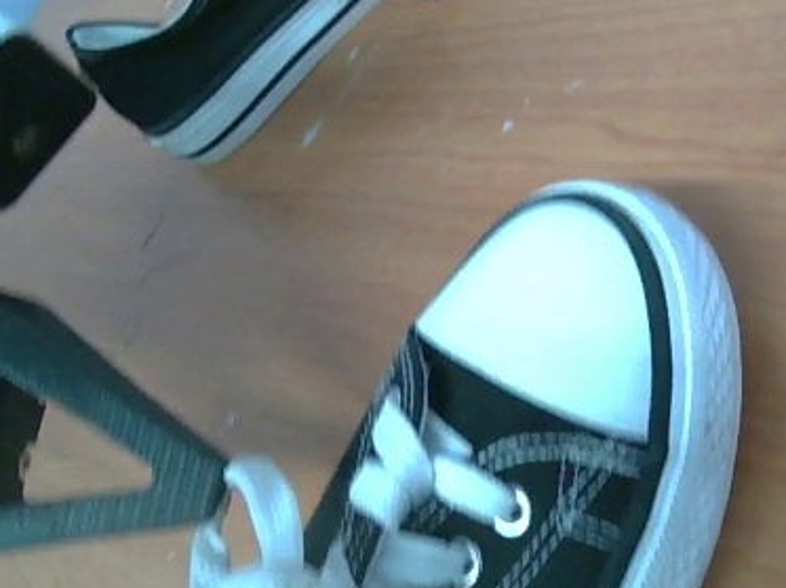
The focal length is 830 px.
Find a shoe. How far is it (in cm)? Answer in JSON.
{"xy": [513, 532], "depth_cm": 17.0}
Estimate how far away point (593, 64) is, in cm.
25.7
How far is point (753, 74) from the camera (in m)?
0.221
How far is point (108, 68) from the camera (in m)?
0.329
